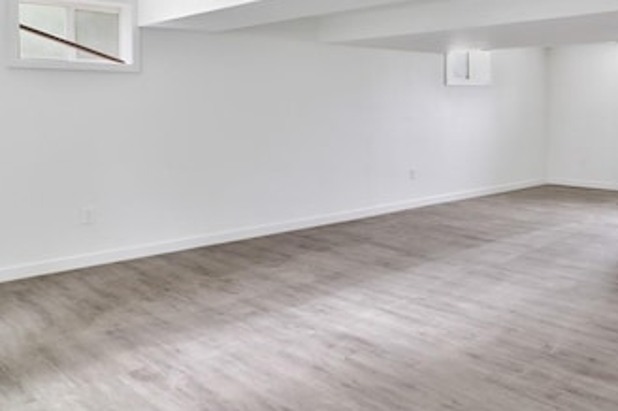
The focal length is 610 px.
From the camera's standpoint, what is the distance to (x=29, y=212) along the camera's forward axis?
551cm

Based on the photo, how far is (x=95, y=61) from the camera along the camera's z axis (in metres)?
5.65

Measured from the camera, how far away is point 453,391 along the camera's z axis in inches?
116

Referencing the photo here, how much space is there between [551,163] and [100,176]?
7312 millimetres

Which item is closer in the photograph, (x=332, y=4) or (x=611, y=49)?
(x=332, y=4)

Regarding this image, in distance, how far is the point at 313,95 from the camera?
7.06 m

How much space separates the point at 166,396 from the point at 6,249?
292 centimetres

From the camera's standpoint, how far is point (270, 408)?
2955 mm

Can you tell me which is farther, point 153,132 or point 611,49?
point 611,49

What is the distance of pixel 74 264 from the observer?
18.9 feet

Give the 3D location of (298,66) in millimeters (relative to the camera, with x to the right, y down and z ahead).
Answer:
(-88, -1567, 6909)

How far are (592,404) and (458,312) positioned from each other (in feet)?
4.65

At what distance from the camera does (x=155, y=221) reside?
6.14m

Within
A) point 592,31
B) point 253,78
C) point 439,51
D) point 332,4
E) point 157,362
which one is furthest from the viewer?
point 439,51

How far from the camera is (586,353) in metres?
3.22

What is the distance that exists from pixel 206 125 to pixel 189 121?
0.59 feet

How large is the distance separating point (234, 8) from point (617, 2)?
9.32 ft

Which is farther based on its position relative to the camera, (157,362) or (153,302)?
(153,302)

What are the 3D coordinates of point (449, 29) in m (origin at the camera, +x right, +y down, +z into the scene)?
(1.29, -1.62, 5.39)

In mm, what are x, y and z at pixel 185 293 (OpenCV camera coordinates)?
(-887, 647, 4877)

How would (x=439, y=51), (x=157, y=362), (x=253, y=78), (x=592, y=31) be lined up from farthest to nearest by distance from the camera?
1. (x=439, y=51)
2. (x=253, y=78)
3. (x=592, y=31)
4. (x=157, y=362)

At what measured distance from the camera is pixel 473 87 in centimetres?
876

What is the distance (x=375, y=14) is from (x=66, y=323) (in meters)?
3.89
